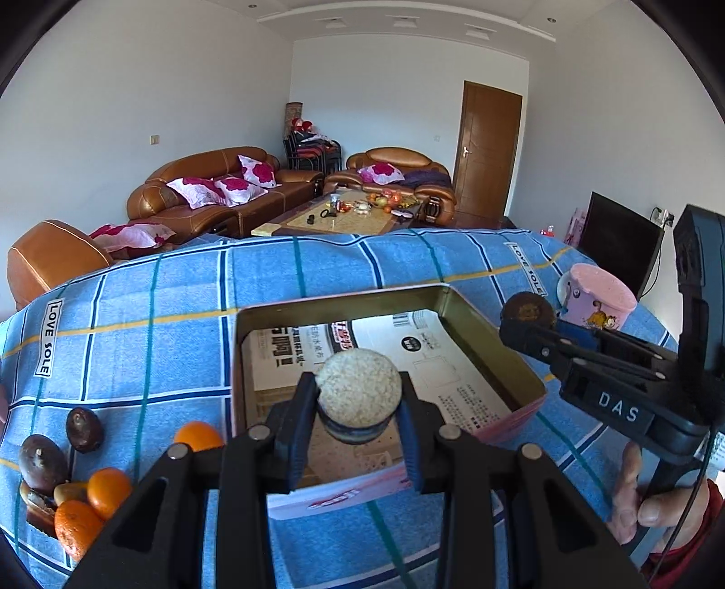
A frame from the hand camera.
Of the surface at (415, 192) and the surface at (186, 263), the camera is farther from the surface at (415, 192).
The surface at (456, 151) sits 3.38 meters from the camera.
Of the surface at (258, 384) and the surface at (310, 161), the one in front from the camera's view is the surface at (258, 384).
